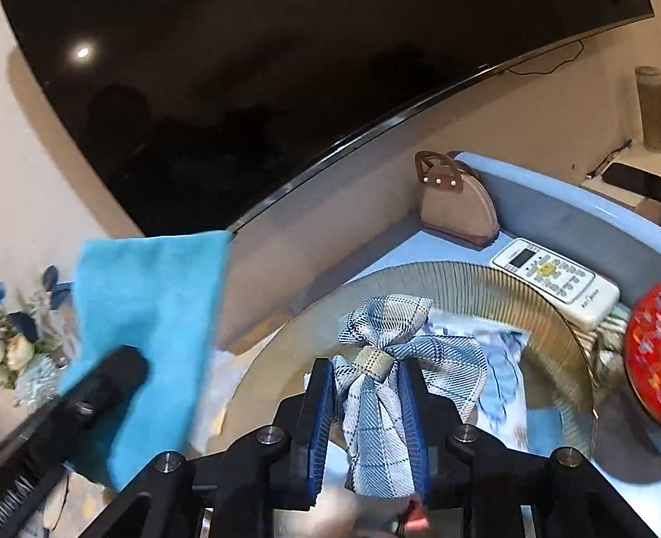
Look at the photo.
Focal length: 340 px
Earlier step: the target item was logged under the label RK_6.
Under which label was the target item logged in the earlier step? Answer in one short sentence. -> The target item was logged under the label RK_6.
Would you say the white remote at <552, 280> or the brown half-round holder at <456, 205> is farther from the camera? -> brown half-round holder
Please report the distance between the lens and the point at <497, 277>. Report lengths in centimeters. No need to be exact. -> 27
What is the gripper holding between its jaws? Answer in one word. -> Bow
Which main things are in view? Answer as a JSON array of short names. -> ["television", "remote control", "fabric bow", "glass bowl", "turquoise cloth", "bag-shaped holder", "flowers", "robot gripper"]
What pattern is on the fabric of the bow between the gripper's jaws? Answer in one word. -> Plaid
